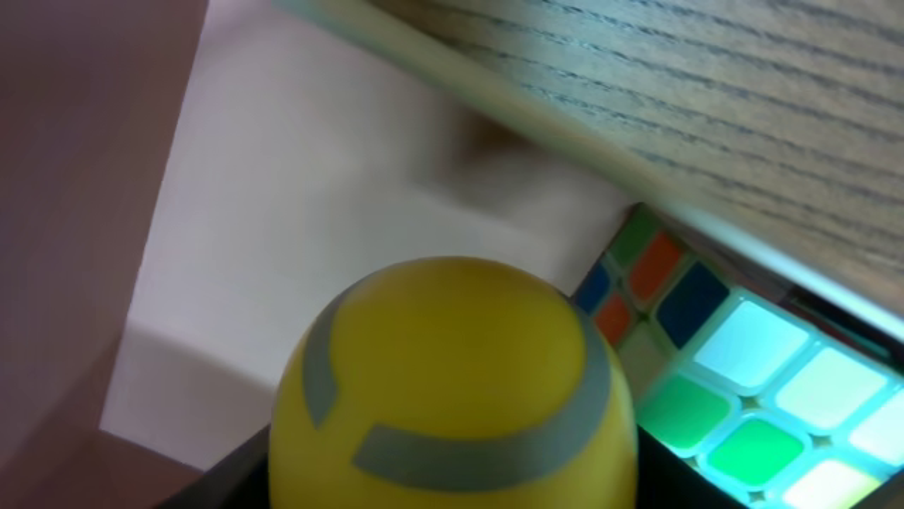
[request] What's the distance to the yellow ball toy from the camera position? Answer in a sentence.
[reply] From the viewpoint of this photo, the yellow ball toy is 0.058 m away.
[request] Where is the yellow ball toy vertically relative to where my hand is pointing, in the wrist camera image? Answer in a sentence.
[reply] Viewed through the wrist-mounted camera, the yellow ball toy is displaced vertically from the gripper's boresight by 0.030 m up.
